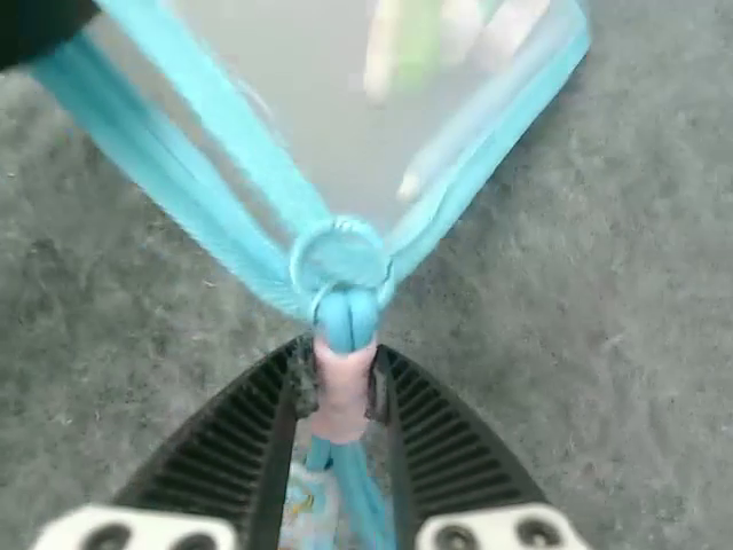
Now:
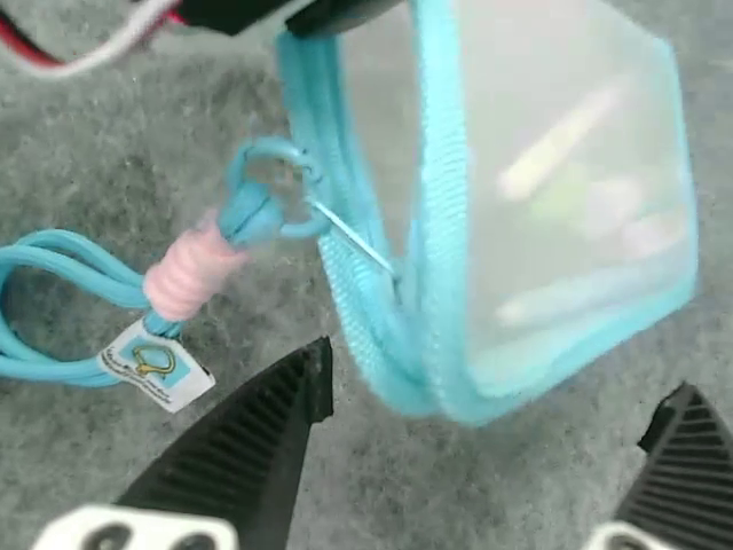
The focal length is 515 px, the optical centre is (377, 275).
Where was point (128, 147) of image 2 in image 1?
[28, 235]
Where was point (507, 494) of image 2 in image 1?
[504, 421]
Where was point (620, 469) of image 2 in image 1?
[615, 359]
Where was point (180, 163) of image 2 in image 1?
[79, 232]
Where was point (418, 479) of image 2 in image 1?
hidden
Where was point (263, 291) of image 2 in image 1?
[198, 318]
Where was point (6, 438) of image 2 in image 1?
[18, 523]
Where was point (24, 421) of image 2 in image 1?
[28, 504]
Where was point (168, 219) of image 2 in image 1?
[87, 286]
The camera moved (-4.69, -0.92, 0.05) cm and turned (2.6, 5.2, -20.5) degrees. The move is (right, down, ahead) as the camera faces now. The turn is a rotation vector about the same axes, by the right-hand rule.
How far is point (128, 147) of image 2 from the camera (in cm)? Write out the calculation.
Same point in image 1: (28, 235)
Lens distortion: small
Corrected for the turn = (28, 235) rotated by (-2.6, -5.2, 20.5) degrees = (-5, 121)
Disparity in x = -5 - 128 = -133 px
Pixels from centre = -5 - 377 = -382 px
Depth = (focal length * move right - pixels from centre * move ahead) / disparity = (515 * (-4.69) - (-382) * 0.05) / (-133) = (-2415.35 - (-19.1)) / (-133) = -2396.25 / (-133) = 18.0 cm
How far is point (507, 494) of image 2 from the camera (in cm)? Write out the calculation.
Same point in image 1: (504, 421)
Lens distortion: small
Corrected for the turn = (504, 421) rotated by (-2.6, -5.2, 20.5) degrees = (395, 471)
Disparity in x = 395 - 507 = -112 px
Pixels from centre = 395 - 377 = 18 px
Depth = (focal length * move right - pixels from centre * move ahead) / disparity = (515 * (-4.69) - 18 * 0.05) / (-112) = (-2415.35 - 0.9) / (-112) = -2416.25 / (-112) = 21.6 cm
